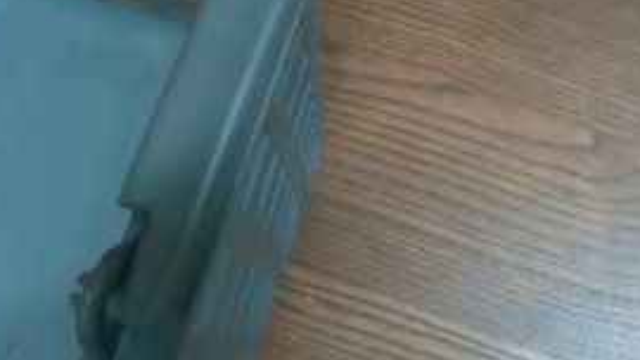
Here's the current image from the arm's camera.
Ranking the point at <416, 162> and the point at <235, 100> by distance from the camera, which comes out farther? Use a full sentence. In this photo, of the point at <416, 162> and the point at <235, 100>, the more distant one is the point at <416, 162>.
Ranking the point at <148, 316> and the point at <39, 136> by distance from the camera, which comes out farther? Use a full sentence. In this photo, of the point at <148, 316> and the point at <39, 136>, the more distant one is the point at <39, 136>.
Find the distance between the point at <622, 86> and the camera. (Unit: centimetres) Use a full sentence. Seen from the camera, the point at <622, 86> lies at a depth of 40.5 cm.
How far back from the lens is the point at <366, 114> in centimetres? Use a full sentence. Along the camera's viewing axis, the point at <366, 114> is 42.1 cm out.
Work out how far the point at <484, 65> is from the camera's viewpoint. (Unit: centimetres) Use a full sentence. The point at <484, 65> is at a depth of 41.9 cm.
